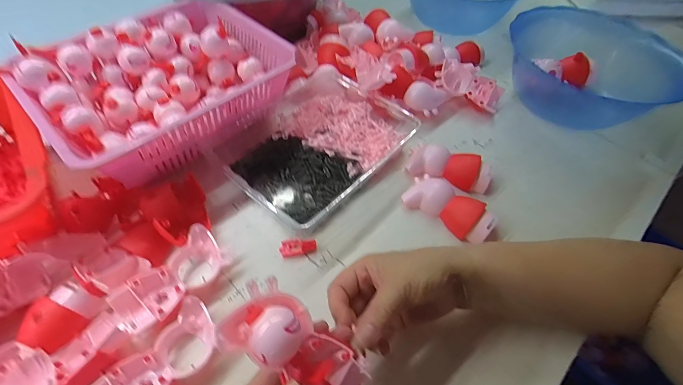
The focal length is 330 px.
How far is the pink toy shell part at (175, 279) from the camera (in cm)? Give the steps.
Opposite edges: (115, 325), (216, 242)
True span ≈ 12.5 cm
Apparent span = √((216 − 115)² + (325 − 242)²) = 131 px
Depth = focal length × true span / apparent span = 330 × 12.5 / 131 = 31.5 cm
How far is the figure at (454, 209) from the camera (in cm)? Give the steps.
Opposite edges: (412, 185), (490, 233)
True span ≈ 10.8 cm
Apparent span = √((490 − 412)² + (233 − 185)²) = 92 px
Depth = focal length × true span / apparent span = 330 × 10.8 / 92 = 38.7 cm
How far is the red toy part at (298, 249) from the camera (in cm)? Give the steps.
Opposite edges: (278, 250), (317, 245)
True span ≈ 4.1 cm
Apparent span = √((317 − 278)² + (250 − 245)²) = 39 px
Depth = focal length × true span / apparent span = 330 × 4.1 / 39 = 34.7 cm
